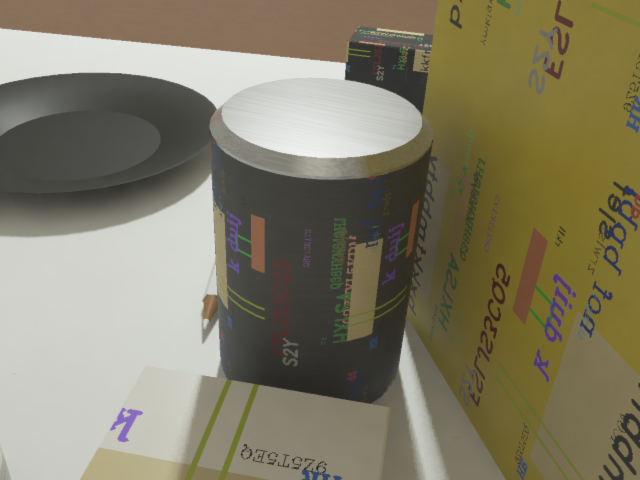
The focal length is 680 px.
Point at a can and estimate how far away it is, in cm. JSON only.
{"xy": [316, 233], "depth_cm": 20.6}
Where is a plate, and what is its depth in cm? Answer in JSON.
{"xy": [96, 130], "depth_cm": 45.1}
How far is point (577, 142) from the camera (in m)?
0.178
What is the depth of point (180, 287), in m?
0.321
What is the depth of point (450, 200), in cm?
25.3
